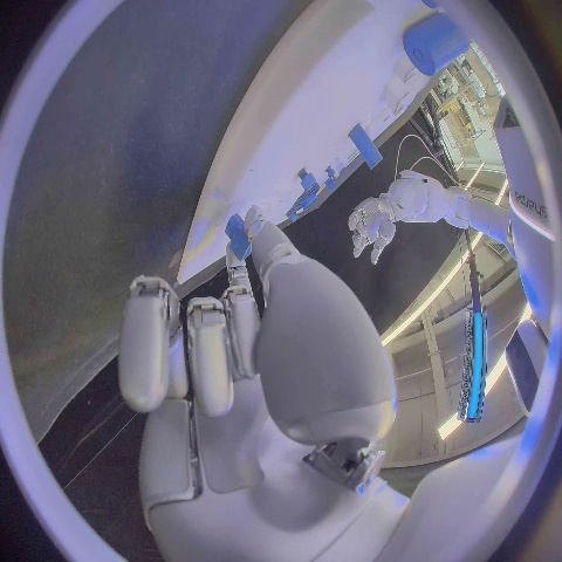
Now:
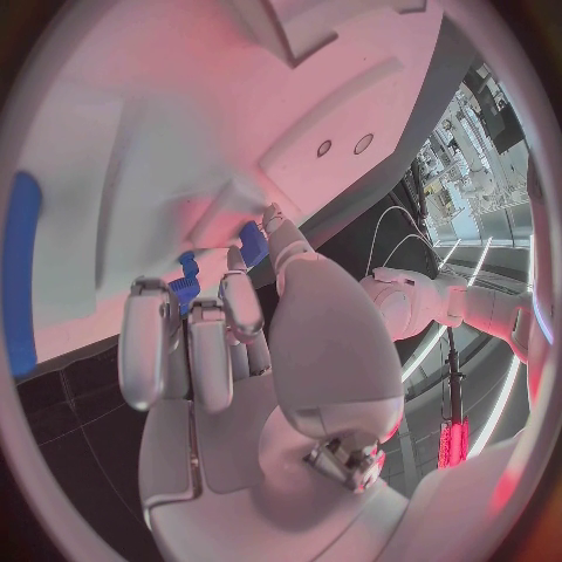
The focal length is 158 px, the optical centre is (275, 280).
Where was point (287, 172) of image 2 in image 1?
[373, 128]
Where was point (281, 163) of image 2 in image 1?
[373, 126]
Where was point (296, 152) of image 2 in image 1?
[378, 122]
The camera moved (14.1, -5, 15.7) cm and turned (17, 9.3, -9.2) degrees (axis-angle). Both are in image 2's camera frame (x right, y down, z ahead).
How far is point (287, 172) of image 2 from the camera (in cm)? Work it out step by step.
Same point in image 1: (373, 128)
Lens distortion: too large to triangulate
Estimated depth ≈ 9.9 cm
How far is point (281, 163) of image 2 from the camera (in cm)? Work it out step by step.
Same point in image 1: (373, 126)
Lens distortion: too large to triangulate
Estimated depth ≈ 8.8 cm
